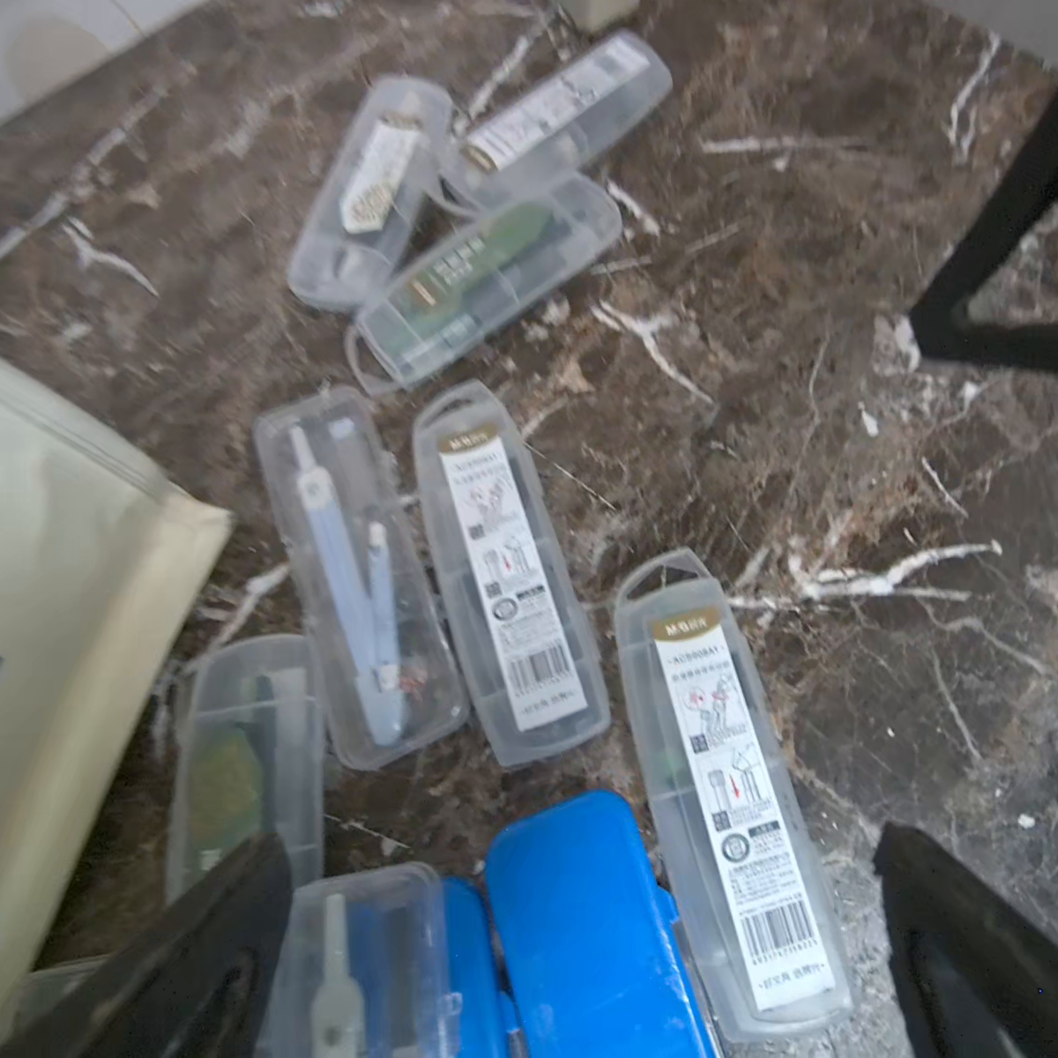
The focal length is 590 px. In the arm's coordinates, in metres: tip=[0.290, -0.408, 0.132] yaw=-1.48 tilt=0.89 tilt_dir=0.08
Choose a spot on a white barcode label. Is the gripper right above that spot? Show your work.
White barcode label: pixel (539, 674)
Going straight down, the gripper lands at: (579, 835)
Error right in the picture ≈ -0.014 m
Error up in the picture ≈ 0.047 m
Picture right, in the arm's axes = (cos(yaw), sin(yaw)) = (cos(-1.48), sin(-1.48)) = (0.091, -0.996)
Picture up, in the arm's axes = (-sin(yaw), cos(yaw)) = (0.996, 0.091)
Move = error right × picture right + error up × picture up = -0.014 × (0.091, -0.996) + 0.047 × (0.996, 0.091) = (0.046, 0.018) m
New position = tip + move = (0.290, -0.408) + (0.046, 0.018) = (0.336, -0.390) m
Length of the move = √(0.046² + 0.018²) = 0.049 m
Lined up (within 0.02 m)? 0.049 ≥ 0.02, so no
